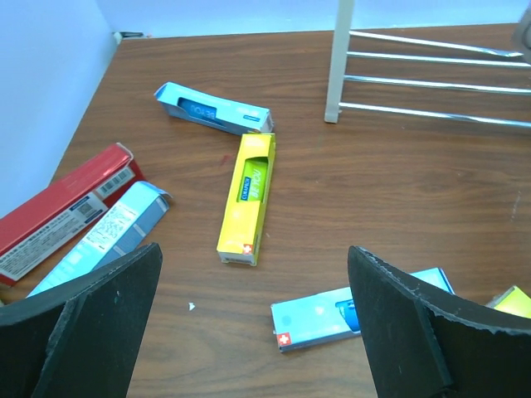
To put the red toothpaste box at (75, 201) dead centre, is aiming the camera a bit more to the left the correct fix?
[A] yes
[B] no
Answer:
[A] yes
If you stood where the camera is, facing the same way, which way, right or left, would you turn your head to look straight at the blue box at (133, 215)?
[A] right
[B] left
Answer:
[B] left
